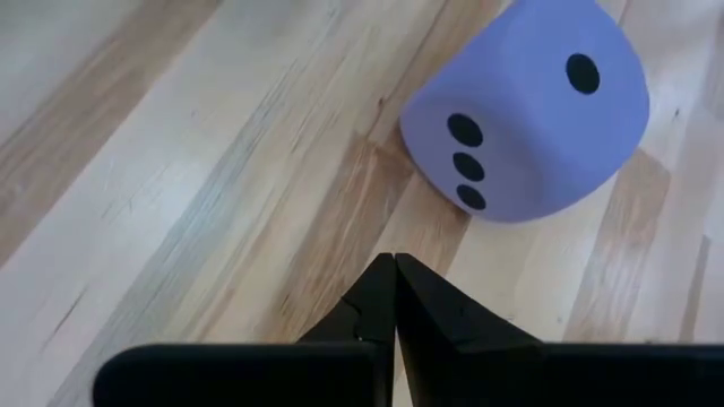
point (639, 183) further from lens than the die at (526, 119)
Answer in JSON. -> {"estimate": true}
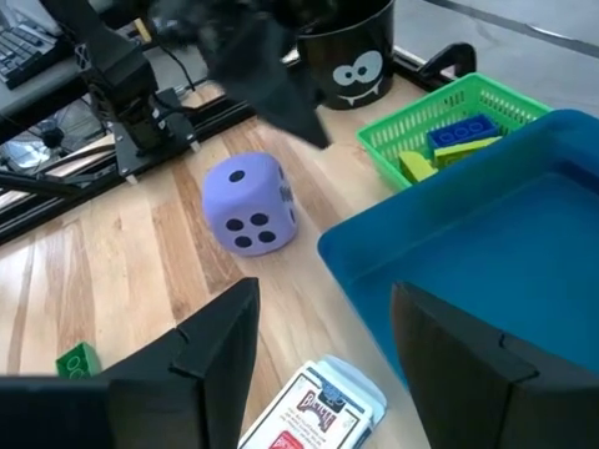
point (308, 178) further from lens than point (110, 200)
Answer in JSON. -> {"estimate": false}
